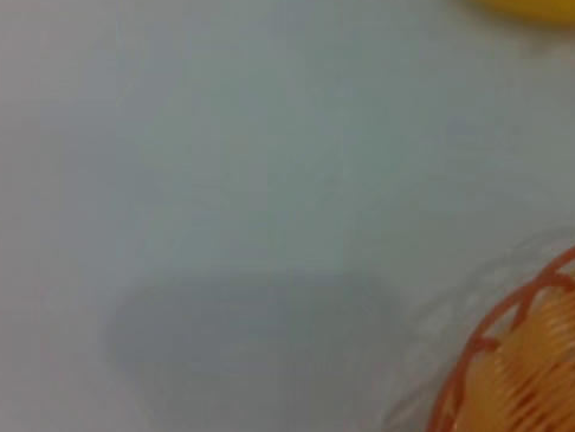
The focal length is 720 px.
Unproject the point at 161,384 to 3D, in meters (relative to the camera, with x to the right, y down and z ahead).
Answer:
(-0.046, 0.061, 0.261)

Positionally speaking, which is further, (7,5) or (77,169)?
(7,5)

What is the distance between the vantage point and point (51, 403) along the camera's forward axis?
0.258 meters

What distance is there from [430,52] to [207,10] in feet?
0.382

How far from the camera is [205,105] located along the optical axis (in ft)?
1.104

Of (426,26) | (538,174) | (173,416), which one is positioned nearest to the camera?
(173,416)

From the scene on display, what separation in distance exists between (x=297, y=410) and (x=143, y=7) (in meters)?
0.229

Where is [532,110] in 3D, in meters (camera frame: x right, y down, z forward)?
(0.111, -0.048, 0.331)

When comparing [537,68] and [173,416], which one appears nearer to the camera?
[173,416]

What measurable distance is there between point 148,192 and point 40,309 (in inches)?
2.59

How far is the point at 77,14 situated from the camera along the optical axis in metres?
0.373

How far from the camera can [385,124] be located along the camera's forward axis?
0.328 m

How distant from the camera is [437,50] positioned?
1.159 ft

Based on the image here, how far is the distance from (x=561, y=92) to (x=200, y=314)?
19.4 centimetres

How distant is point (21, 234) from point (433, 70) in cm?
20.2

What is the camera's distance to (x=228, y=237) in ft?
0.970

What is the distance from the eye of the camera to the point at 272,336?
0.271 metres

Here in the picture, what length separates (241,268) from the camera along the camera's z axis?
0.944 ft

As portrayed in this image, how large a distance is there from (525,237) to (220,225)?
0.123 meters

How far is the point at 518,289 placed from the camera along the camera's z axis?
27.7 centimetres

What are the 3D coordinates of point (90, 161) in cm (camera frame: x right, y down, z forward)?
(-8.8, -2.4, 31.9)

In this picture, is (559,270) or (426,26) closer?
(559,270)

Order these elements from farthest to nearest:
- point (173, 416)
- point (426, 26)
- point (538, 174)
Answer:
point (426, 26), point (538, 174), point (173, 416)
